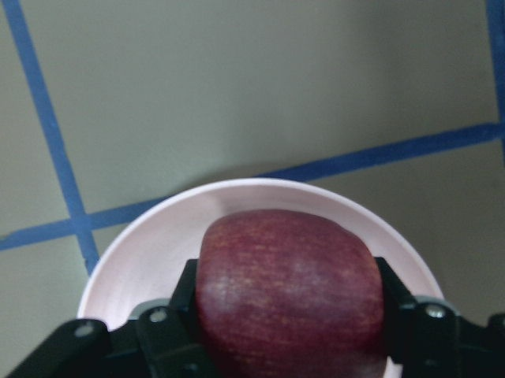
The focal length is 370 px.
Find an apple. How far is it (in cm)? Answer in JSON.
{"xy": [289, 306], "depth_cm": 11.6}
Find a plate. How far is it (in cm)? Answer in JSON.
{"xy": [139, 269], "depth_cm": 18.6}
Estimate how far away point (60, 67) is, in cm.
18.4
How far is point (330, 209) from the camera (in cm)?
16.6
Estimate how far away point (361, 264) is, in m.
0.127
